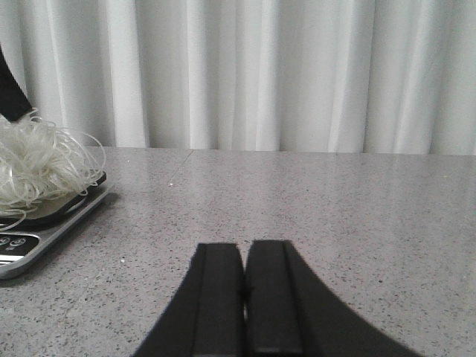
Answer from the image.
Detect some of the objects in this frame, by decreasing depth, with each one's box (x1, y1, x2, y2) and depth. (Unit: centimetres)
- white curtain: [0, 0, 476, 155]; 67.1 cm
- white string bundle: [0, 116, 106, 231]; 35.5 cm
- black tray: [0, 172, 106, 228]; 34.8 cm
- silver kitchen scale: [0, 173, 113, 280]; 31.5 cm

